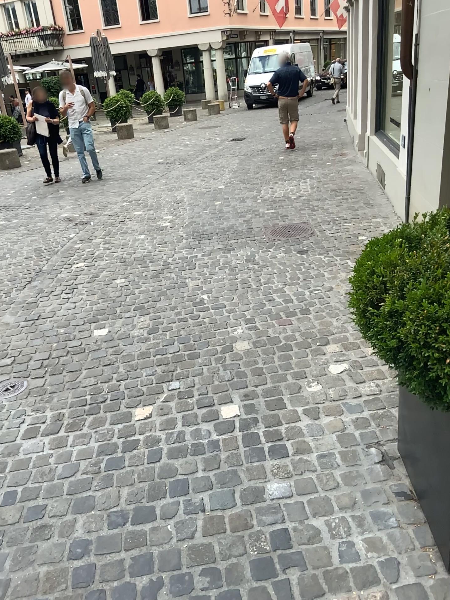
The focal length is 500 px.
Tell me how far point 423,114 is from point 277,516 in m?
3.45

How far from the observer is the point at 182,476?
2.17m

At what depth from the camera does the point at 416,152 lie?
4276 mm

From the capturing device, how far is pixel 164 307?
383 cm

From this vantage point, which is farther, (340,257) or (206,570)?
(340,257)

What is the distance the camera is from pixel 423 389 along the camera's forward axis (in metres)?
1.44

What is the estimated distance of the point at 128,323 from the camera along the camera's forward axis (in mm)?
3633

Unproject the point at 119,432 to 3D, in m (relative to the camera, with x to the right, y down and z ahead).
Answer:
(-0.52, 0.65, 2.50)

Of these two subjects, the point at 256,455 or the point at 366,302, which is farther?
the point at 256,455

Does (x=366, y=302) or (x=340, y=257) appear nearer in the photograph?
(x=366, y=302)

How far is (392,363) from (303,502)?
2.66ft

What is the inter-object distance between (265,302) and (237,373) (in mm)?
932

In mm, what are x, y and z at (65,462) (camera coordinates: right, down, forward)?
(-737, 751, 2337)

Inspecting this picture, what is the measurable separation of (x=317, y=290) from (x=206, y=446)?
180 centimetres

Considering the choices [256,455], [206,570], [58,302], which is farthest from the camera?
[58,302]

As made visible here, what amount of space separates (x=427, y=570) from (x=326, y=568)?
0.33m

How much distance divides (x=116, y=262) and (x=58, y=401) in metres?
2.28

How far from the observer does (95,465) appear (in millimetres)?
2304

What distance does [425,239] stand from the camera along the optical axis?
1577 mm

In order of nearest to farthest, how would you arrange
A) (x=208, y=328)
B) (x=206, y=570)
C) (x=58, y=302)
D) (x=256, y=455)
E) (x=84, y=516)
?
(x=206, y=570), (x=84, y=516), (x=256, y=455), (x=208, y=328), (x=58, y=302)

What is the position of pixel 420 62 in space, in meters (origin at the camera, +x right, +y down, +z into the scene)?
(1.52, -1.85, 3.91)

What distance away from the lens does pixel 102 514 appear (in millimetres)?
2033

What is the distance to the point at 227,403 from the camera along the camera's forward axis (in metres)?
2.62
